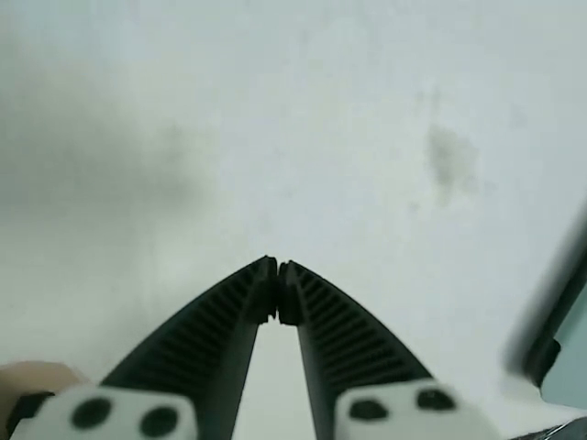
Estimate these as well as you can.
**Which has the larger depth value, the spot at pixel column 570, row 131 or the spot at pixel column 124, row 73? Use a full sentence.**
Out of the spot at pixel column 570, row 131 and the spot at pixel column 124, row 73, the one further from the camera is the spot at pixel column 570, row 131.

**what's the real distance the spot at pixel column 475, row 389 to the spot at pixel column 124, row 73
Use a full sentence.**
A straight line from the spot at pixel column 475, row 389 to the spot at pixel column 124, row 73 would be 22.2cm long.

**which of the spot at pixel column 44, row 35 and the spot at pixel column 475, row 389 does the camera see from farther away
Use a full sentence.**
In this photo, of the spot at pixel column 44, row 35 and the spot at pixel column 475, row 389, the more distant one is the spot at pixel column 475, row 389.

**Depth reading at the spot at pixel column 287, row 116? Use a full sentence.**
The range from the camera to the spot at pixel column 287, row 116 is 16.3cm.

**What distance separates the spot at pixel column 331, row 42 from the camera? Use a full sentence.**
The spot at pixel column 331, row 42 sits 16.0cm from the camera.

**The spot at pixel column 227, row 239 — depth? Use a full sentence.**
The spot at pixel column 227, row 239 appears at a camera distance of 16.9cm.

